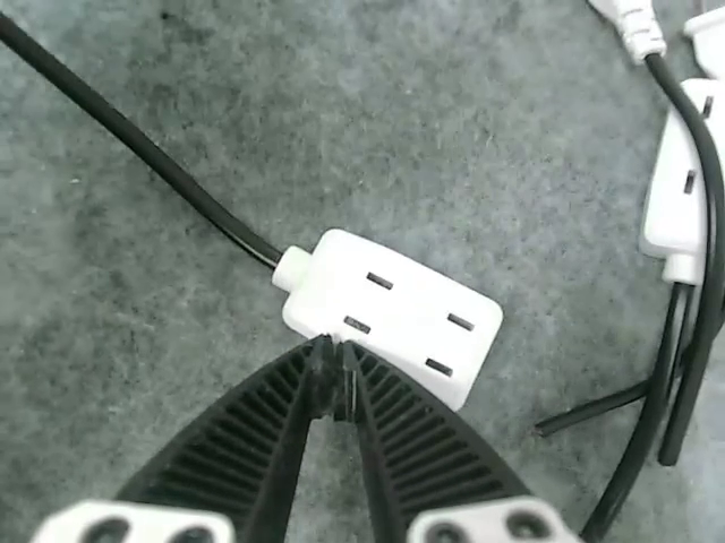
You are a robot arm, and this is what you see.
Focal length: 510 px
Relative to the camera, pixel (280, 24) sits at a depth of six inches.
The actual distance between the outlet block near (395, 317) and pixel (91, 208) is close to three inches.
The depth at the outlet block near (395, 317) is five inches.
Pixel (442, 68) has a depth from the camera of six inches.
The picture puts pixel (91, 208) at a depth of five inches.
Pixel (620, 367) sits six inches from the camera.
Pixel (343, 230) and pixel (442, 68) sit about two inches from each other.
